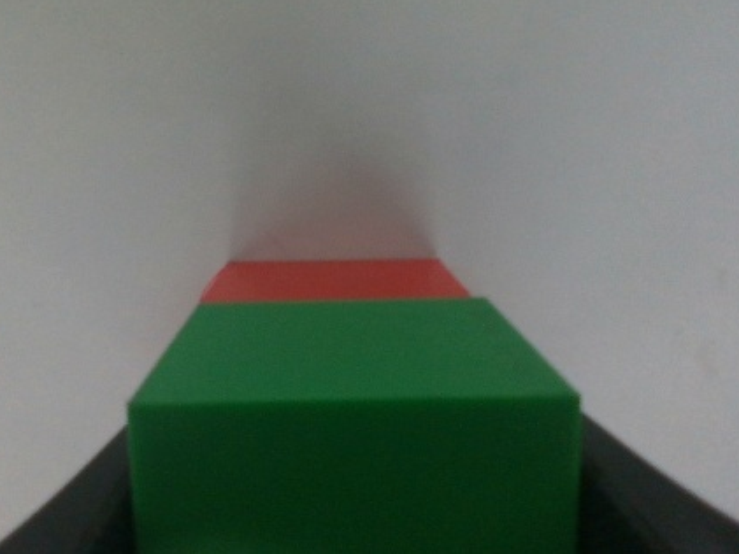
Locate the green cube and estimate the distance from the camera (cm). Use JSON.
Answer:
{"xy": [355, 454], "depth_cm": 9.1}

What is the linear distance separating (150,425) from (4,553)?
0.064 ft

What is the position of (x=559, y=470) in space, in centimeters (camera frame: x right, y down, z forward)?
(2.2, 2.2, 9.3)

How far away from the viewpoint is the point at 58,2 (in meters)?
0.162

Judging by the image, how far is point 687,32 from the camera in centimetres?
17.8

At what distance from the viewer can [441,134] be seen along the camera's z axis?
6.92 inches

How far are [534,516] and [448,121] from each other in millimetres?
103

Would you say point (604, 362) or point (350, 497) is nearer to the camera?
point (350, 497)

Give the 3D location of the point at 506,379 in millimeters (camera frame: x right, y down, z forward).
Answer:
(17, 13, 100)

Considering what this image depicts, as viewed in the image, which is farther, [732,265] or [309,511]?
[732,265]

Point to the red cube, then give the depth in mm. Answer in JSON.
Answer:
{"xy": [337, 283], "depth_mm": 163}

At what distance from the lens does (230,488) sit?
0.090m

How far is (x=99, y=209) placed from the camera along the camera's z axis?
17.1 centimetres

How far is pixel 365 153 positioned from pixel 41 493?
4.27 inches

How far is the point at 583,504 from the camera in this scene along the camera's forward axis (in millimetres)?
93

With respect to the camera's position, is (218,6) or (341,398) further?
(218,6)

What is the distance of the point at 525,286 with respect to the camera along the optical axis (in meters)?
0.184

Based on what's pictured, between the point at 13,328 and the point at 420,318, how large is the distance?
99 mm

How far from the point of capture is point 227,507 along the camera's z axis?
0.295ft
